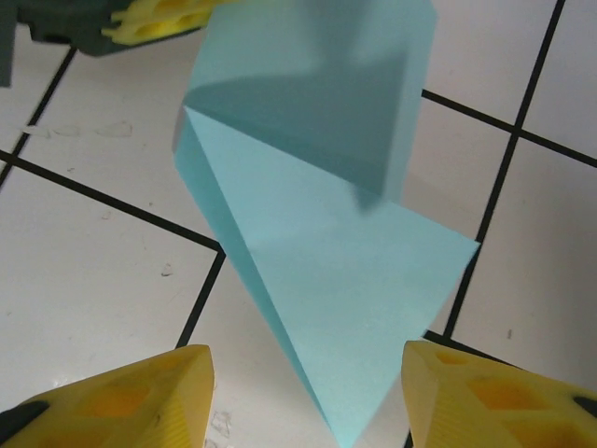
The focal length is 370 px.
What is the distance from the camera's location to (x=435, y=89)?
0.17 metres

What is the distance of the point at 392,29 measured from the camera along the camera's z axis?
17.0 cm

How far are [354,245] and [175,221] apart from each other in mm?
79

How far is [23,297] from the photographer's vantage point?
0.15 meters

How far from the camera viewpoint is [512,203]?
161 millimetres

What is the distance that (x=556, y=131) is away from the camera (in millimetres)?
167

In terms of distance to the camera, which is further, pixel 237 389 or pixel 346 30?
pixel 346 30

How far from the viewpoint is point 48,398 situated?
0.219 ft

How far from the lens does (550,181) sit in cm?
16.3

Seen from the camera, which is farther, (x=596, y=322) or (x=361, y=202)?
(x=596, y=322)

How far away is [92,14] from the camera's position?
0.07 meters

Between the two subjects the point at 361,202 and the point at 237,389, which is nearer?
the point at 361,202

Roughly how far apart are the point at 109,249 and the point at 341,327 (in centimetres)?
10.0

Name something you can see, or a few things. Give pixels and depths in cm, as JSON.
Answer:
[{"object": "folded turquoise-blue paper sheet", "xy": [317, 271], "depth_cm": 12.0}]

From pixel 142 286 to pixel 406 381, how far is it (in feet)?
0.36

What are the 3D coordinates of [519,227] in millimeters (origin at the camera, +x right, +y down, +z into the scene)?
(97, 0, 160)

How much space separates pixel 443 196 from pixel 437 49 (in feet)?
0.23

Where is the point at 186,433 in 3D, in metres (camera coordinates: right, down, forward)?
(-0.023, 0.042, 0.075)
